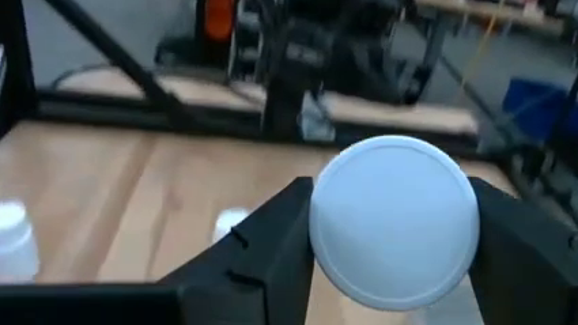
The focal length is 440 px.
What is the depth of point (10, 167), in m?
0.517
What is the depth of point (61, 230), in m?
0.452
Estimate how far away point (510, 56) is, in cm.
404.4
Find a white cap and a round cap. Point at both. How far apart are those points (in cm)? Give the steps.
White cap: pixel (6, 246), depth ≈ 36.6 cm
Round cap: pixel (392, 204), depth ≈ 8.6 cm
Offset in the image plane ≈ 30.7 cm
Depth offset = 36.6 - 8.6 = 28.0 cm
Total distance = √(offset in the image plane² + depth offset²) = √(30.7² + 28.0²) = 41.6 cm
